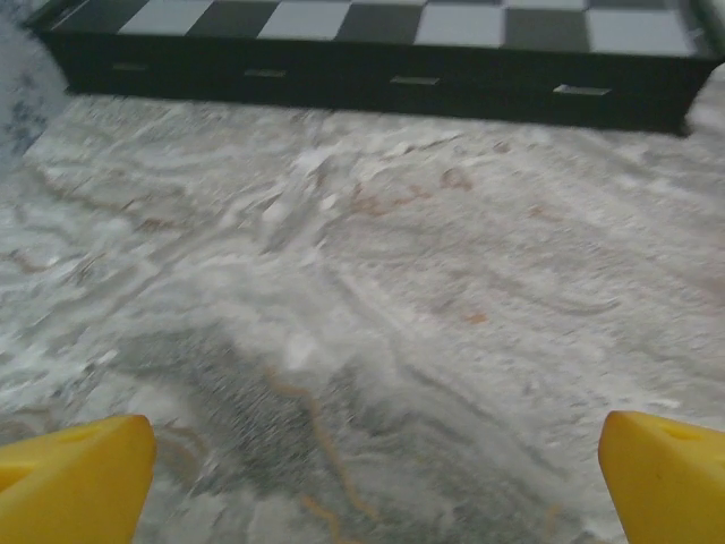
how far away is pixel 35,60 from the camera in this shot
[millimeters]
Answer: I'd say 280 millimeters.
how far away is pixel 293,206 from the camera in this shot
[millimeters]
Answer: I'd say 206 millimeters.
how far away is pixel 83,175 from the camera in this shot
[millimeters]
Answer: I'd say 230 millimeters.
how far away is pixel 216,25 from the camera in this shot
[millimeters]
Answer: I'd say 232 millimeters.
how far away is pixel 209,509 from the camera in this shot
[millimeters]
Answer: I'd say 133 millimeters.
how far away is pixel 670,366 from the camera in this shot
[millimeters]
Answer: I'd say 151 millimeters.
